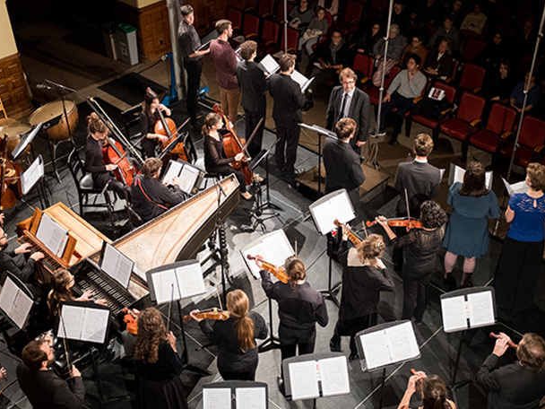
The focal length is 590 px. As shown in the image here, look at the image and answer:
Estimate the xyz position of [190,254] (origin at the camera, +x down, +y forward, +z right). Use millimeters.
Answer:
(460, 5427, -759)

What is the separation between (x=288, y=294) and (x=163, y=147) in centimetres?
301

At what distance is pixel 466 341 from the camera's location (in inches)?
213

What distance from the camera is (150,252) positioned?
5.16 meters

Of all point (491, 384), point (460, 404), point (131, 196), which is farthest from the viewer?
point (131, 196)

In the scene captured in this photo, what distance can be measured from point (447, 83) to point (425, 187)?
2810mm

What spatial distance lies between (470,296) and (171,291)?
2.24m

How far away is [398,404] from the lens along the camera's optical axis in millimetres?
4921

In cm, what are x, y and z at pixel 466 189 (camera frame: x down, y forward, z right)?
(-13, 508, 165)

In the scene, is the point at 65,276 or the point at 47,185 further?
the point at 47,185

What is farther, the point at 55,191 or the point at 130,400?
the point at 55,191

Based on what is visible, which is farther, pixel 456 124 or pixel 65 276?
pixel 456 124

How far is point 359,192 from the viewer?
6.82 metres

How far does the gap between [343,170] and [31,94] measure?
226 inches

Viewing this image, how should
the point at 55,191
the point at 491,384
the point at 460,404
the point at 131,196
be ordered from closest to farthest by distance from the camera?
1. the point at 491,384
2. the point at 460,404
3. the point at 131,196
4. the point at 55,191

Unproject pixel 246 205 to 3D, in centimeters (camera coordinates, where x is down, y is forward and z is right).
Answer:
(2, 699, -31)

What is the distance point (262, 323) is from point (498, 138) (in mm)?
4488

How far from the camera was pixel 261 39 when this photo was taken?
31.9 ft

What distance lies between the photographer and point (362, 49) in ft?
29.0

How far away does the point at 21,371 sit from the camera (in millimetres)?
3904

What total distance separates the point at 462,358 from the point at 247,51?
157 inches

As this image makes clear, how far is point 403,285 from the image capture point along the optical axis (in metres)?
5.29

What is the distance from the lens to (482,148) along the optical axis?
286 inches
